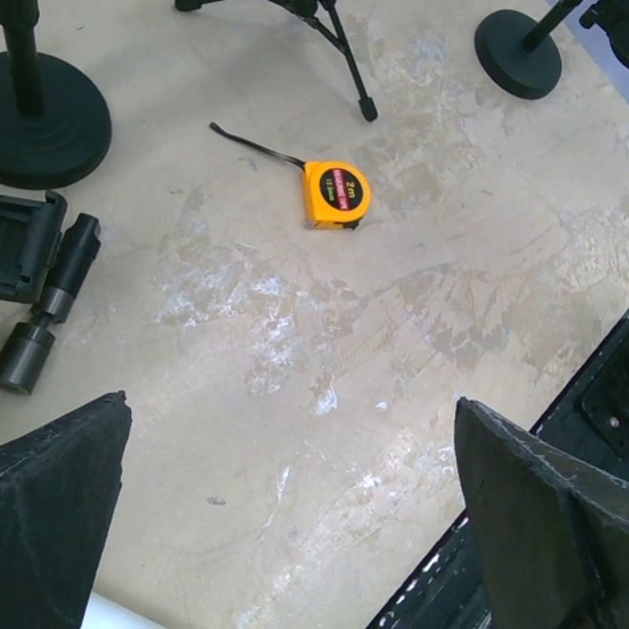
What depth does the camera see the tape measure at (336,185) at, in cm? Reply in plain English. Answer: The depth is 48.1 cm.
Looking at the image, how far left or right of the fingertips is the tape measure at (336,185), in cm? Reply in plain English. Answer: Should be 2.0 cm to the right.
